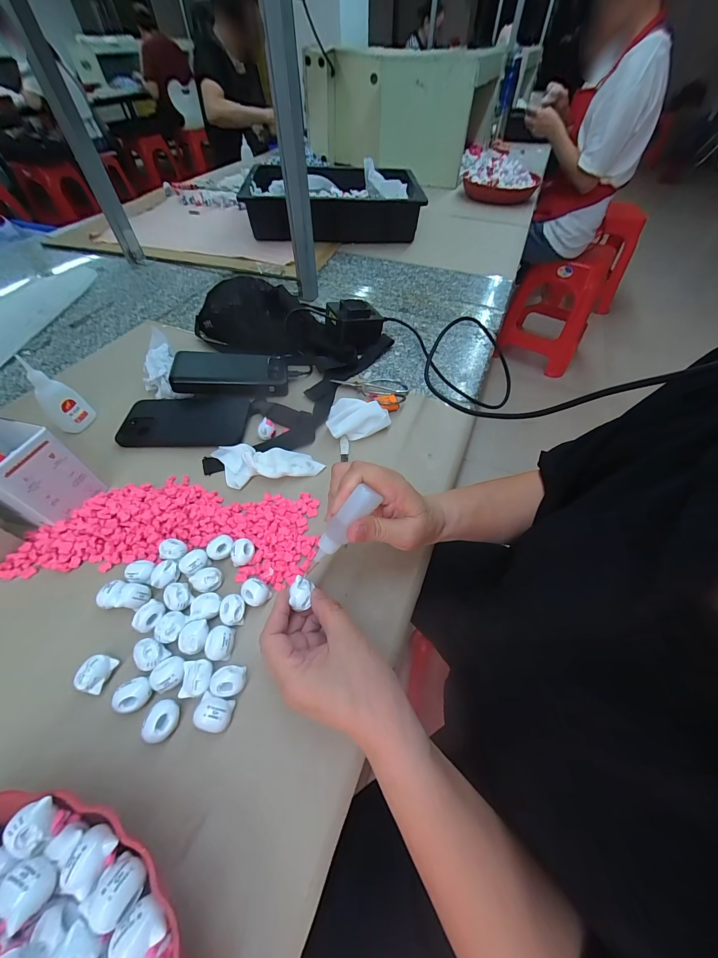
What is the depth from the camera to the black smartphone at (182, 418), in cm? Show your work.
Edges: (123, 422), (248, 421)
Physical span across the line of sight ~ 16.9 cm
Span in the image = sqrt((248 - 123)**2 + (422 - 421)**2) = 125 px
Focal length ~ 320 px
Depth = focal length * physical span / span in the image = 320 * 16.9 / 125 = 43.3 cm
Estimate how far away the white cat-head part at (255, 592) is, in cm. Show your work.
Edges: (239, 592), (271, 592)
Physical span across the line of sight ~ 2.8 cm
Span in the image = 271 - 239 = 32 px
Depth = focal length * physical span / span in the image = 320 * 2.8 / 32 = 28.0 cm
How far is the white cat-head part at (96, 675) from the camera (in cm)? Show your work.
Edges: (106, 654), (81, 693)
Physical span across the line of sight ~ 3.6 cm
Span in the image = sqrt((106 - 81)**2 + (693 - 654)**2) = 46 px
Depth = focal length * physical span / span in the image = 320 * 3.6 / 46 = 25.0 cm
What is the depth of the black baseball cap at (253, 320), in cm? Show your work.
Edges: (201, 307), (299, 306)
Physical span across the line of sight ~ 16.7 cm
Span in the image = sqrt((299 - 201)**2 + (307 - 306)**2) = 98 px
Depth = focal length * physical span / span in the image = 320 * 16.7 / 98 = 54.5 cm
